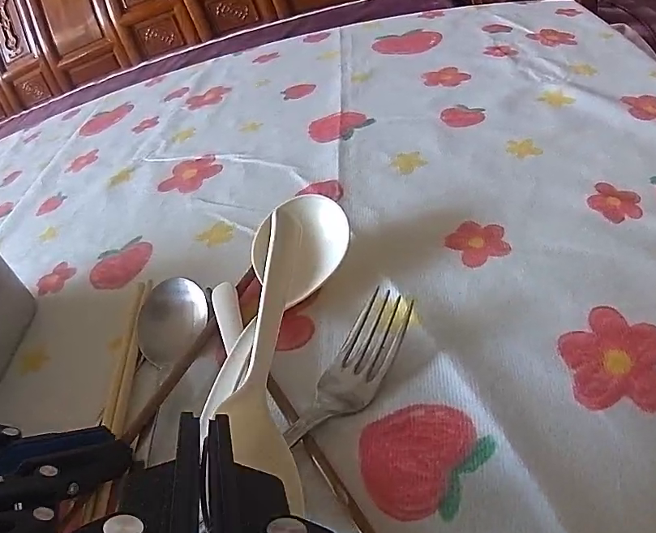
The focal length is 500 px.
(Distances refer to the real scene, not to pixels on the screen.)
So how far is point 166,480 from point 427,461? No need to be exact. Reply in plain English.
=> The straight-line distance between point 166,480 and point 427,461 is 120 mm.
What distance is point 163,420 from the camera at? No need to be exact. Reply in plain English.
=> The depth of point 163,420 is 216 mm.
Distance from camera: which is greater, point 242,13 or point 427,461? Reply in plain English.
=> Of point 242,13 and point 427,461, the camera is farther from point 242,13.
